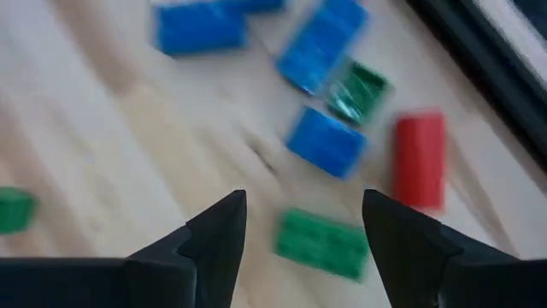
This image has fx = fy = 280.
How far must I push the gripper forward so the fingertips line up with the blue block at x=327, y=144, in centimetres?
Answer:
7.6 centimetres.
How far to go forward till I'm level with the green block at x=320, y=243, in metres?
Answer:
0.056 metres.
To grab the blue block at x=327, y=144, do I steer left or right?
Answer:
Right.
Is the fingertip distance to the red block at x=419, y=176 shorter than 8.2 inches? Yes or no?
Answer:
Yes.
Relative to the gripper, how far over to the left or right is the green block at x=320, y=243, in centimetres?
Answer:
Right: 1.8 centimetres.
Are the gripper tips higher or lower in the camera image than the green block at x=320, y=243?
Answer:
Higher.
